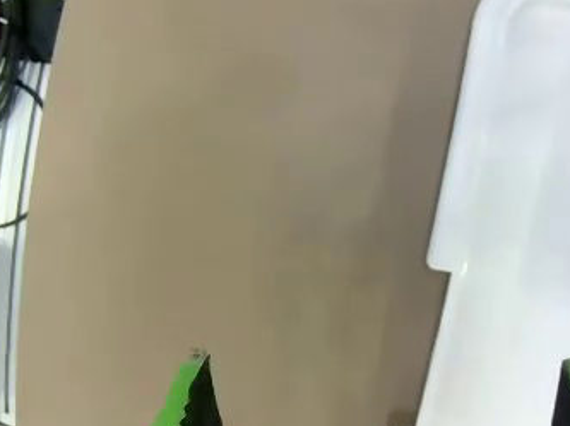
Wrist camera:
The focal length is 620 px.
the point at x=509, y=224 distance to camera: 33.4 centimeters.
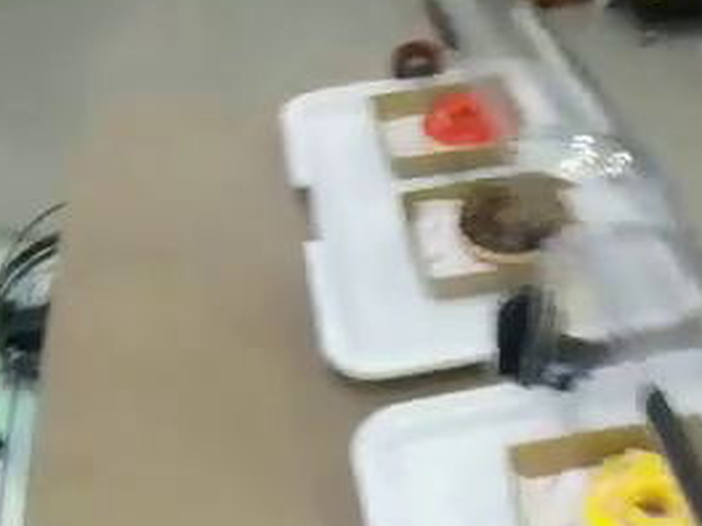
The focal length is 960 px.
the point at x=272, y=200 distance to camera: 95.5 centimeters.
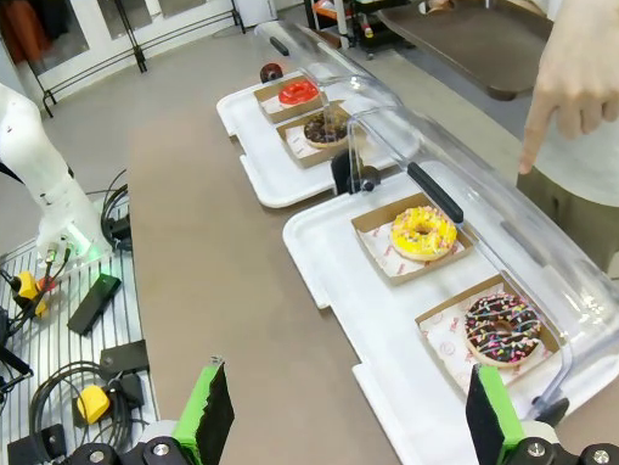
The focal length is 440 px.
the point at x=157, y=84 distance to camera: 345.0 centimeters.
